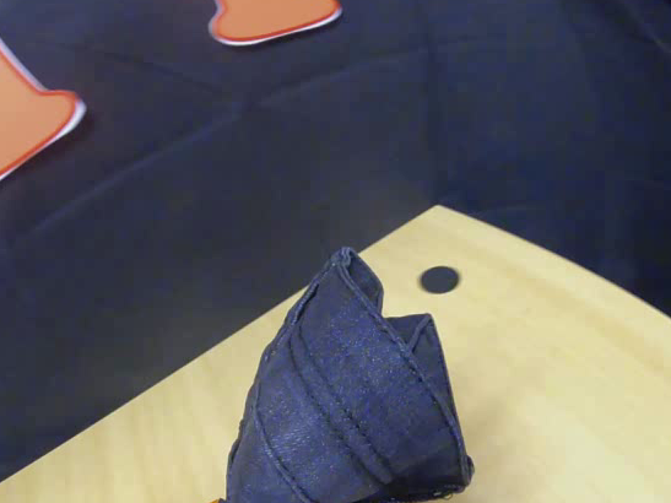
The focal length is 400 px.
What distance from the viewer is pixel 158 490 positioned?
0.884 feet

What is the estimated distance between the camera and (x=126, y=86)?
0.291 m

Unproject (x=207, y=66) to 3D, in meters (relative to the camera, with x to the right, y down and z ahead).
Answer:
(-0.107, -0.210, 0.329)

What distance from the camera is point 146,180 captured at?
1.084ft

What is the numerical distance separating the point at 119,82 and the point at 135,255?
7.60 inches

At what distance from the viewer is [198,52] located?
31.8 cm

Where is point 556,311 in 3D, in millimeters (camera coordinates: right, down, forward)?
(221, 51, 342)

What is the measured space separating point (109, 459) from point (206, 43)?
0.504 meters

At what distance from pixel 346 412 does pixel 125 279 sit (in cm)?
33.3

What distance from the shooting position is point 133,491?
0.889 ft

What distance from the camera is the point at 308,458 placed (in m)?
0.083

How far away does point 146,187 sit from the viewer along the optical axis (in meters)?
0.332

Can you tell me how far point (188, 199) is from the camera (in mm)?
361

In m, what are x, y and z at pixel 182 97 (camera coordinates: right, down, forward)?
(-0.130, -0.172, 0.326)

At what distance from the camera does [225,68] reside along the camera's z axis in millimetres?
339
